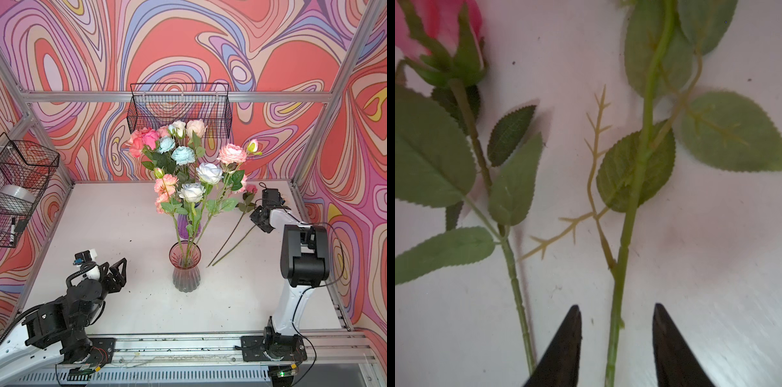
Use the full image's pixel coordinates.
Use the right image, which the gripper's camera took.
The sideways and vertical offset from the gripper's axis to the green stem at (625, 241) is 9 mm right and 10 mm up.
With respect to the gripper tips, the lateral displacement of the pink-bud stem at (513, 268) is 65 mm left.
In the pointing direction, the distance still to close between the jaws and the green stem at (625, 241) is 35 mm.
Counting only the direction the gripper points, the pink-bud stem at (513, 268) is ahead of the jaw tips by 48 mm.
